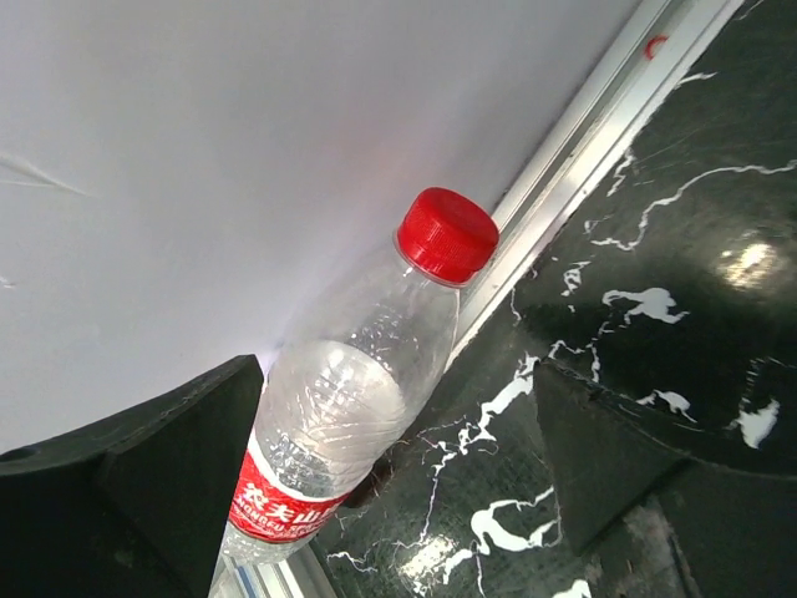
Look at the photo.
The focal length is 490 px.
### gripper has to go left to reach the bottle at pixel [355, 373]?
yep

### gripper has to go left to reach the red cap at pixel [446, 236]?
nope

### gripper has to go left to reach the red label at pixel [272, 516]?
yep

